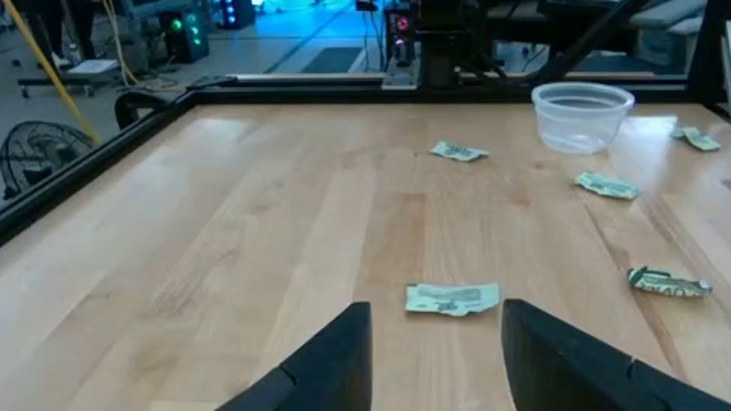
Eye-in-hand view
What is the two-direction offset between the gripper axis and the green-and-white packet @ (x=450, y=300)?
right by 3.0 cm, then down by 9.9 cm

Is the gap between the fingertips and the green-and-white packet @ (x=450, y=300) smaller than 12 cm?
no

